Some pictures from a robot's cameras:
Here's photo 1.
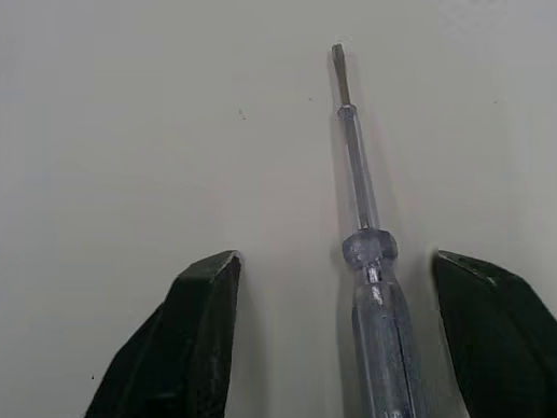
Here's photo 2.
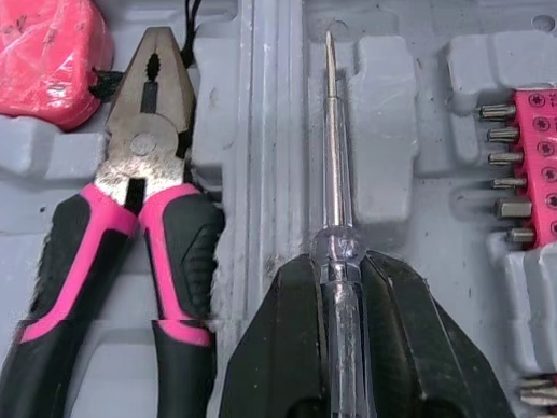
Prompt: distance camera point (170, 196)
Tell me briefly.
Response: 114 mm or so.

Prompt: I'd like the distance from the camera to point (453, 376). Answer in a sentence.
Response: I'd say 58 mm.

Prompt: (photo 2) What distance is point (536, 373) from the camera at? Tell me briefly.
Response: Depth: 93 mm.

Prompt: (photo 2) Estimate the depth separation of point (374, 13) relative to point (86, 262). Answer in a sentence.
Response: It's 33 mm farther away.

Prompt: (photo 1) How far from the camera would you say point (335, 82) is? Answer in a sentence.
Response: That's 128 mm.

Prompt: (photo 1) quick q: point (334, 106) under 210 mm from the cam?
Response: yes

